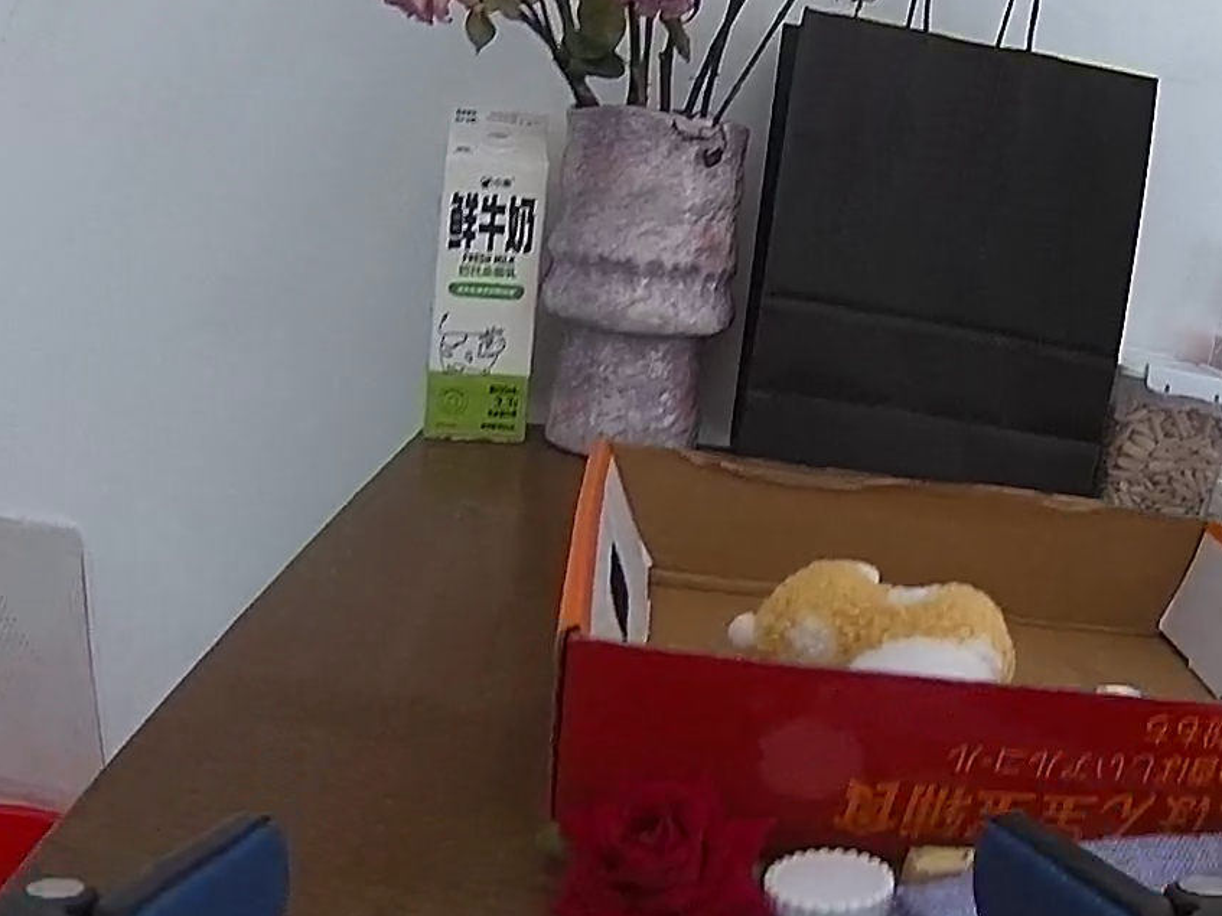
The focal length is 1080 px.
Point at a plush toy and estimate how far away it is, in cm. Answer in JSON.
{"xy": [830, 610], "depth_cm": 40.4}
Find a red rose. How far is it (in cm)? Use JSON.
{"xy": [661, 870], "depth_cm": 26.9}
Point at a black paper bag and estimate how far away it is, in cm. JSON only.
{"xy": [950, 194], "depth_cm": 66.6}
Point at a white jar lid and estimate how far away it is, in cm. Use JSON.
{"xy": [838, 897], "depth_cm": 27.9}
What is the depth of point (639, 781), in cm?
31.3
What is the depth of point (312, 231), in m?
0.81
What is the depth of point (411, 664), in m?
0.43
